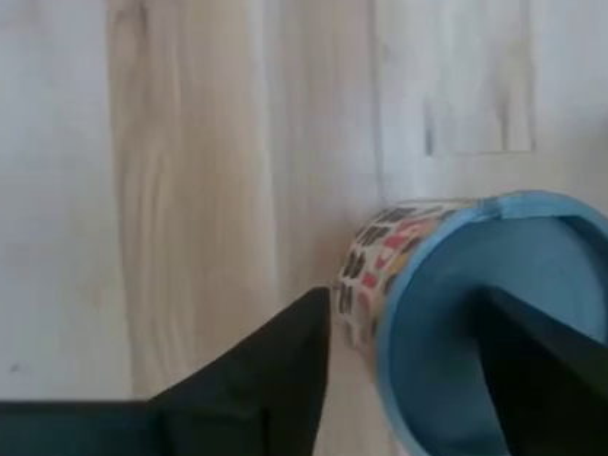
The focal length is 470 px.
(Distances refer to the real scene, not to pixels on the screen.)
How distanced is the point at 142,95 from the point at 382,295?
0.083 meters

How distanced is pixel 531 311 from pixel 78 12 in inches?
5.11

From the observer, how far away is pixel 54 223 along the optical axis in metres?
0.131

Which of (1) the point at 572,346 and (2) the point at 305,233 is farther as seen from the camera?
(2) the point at 305,233

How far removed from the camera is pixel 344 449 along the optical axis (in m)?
0.143

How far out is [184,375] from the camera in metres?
0.137

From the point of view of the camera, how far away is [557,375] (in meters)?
0.066

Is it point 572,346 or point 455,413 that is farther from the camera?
point 455,413

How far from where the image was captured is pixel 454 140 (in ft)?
0.451

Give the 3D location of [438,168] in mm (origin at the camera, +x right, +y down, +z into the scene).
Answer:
(40, -18, 138)

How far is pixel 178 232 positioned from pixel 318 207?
3.9 centimetres

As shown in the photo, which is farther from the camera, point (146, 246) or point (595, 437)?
point (146, 246)

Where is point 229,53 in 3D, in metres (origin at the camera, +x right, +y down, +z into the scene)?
(-0.019, -0.047, 0.131)

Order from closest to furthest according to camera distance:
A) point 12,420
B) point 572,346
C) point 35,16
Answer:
1. point 12,420
2. point 572,346
3. point 35,16

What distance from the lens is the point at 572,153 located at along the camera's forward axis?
0.141 meters

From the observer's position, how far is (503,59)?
13.7cm

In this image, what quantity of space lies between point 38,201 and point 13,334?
0.117 ft

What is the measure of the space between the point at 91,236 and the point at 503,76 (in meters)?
0.126

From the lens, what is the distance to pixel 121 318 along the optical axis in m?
0.135

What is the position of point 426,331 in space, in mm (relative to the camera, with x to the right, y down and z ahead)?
(27, 23, 101)

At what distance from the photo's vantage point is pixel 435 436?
10.1cm

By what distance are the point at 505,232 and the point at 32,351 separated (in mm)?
125

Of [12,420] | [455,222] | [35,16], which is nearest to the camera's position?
[12,420]
